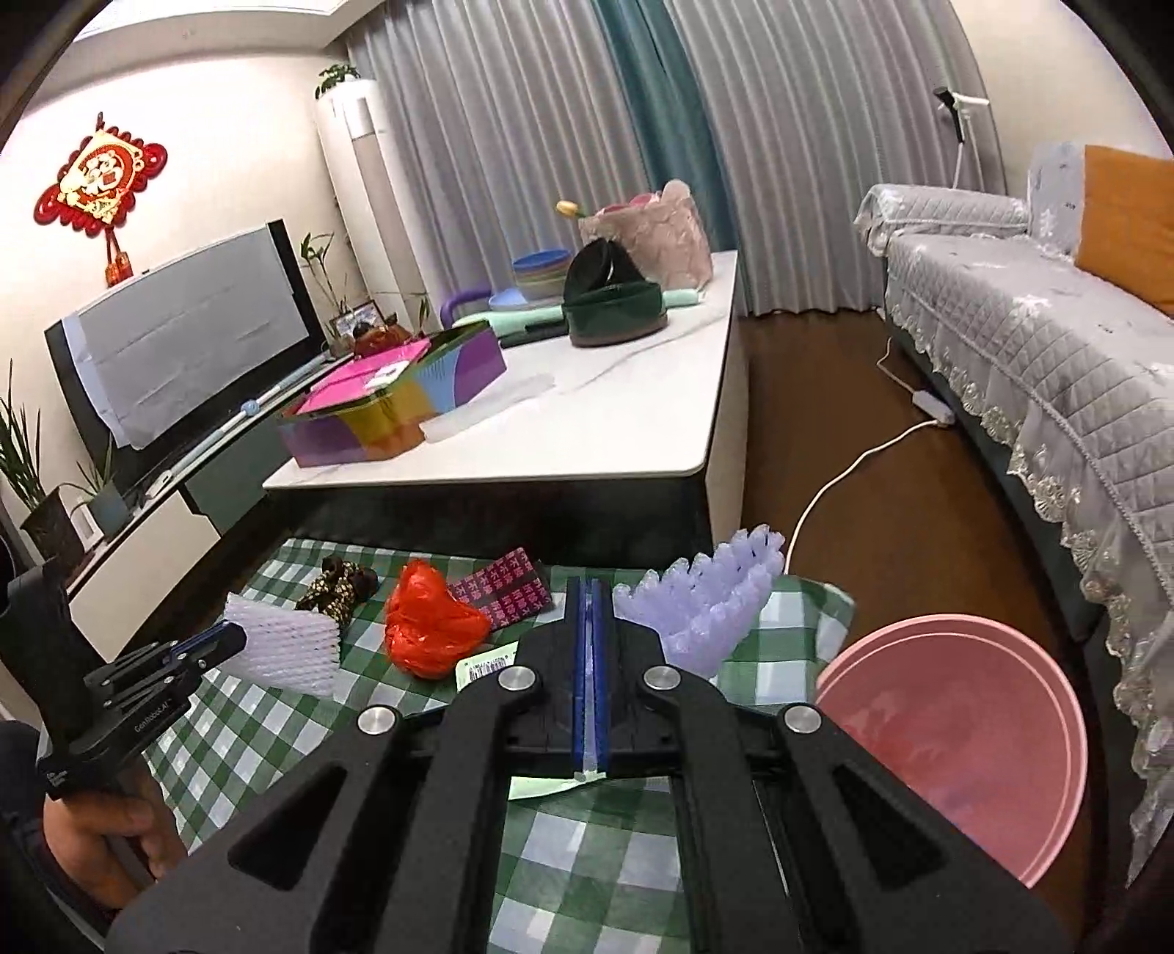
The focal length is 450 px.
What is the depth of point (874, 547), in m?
0.667
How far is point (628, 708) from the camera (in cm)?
7.5
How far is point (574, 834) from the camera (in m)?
0.196
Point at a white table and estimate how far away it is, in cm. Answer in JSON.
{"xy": [624, 412], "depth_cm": 38.4}
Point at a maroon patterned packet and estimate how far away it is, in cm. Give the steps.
Location: (507, 591)
Edges: (487, 566), (516, 622)
Span in the image = √((516 - 487)² + (622 - 566)²) = 63 px
True span ≈ 5.2 cm
Depth = focal length · true span / span in the image = 450 · 5.2 / 63 = 37.1 cm
